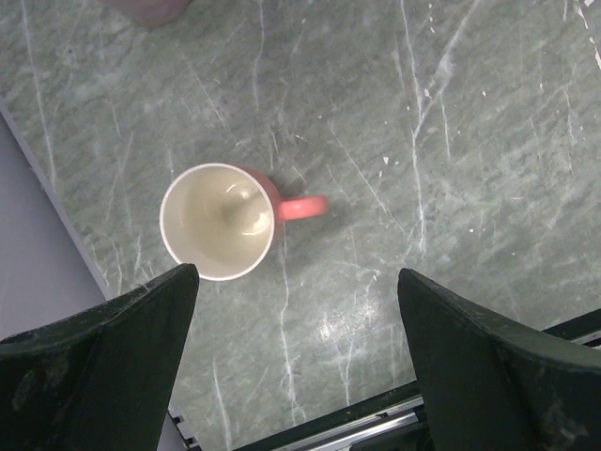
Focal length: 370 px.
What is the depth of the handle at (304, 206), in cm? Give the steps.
Actual span ≈ 3.6 cm
Endpoints: (278, 211), (327, 203)
Span in pixels = sqrt((327 - 278)^2 + (211 - 203)^2) = 50 px
Distance from the camera = focal length * actual span / span in pixels = 370 * 3.6 / 50 = 26.6 cm
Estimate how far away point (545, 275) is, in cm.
33.7
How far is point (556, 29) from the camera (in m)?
0.30
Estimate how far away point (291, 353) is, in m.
0.38
